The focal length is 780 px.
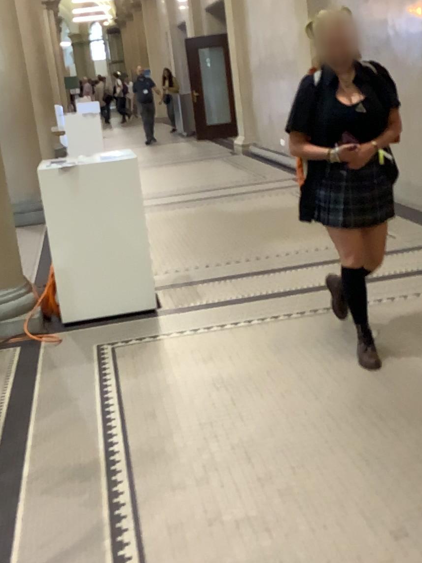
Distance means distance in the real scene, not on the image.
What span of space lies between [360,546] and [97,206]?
285cm

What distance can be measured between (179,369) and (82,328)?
41.2 inches

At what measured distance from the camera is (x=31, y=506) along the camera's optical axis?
2.84 m

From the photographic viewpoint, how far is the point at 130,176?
4.75 metres

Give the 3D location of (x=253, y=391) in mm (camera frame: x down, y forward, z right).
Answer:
(503, 3621, 192)

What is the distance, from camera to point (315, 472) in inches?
112

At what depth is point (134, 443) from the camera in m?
3.24

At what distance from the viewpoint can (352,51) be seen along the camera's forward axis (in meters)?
3.61

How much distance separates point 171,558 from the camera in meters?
2.46

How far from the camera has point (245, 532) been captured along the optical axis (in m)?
2.55

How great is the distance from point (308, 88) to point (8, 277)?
2325 millimetres

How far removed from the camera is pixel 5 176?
4820mm

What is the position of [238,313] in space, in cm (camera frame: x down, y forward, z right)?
(19, 475, 16)

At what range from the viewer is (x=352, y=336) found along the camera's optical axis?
165 inches

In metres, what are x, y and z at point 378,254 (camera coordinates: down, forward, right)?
(-0.13, 3.84, 0.82)
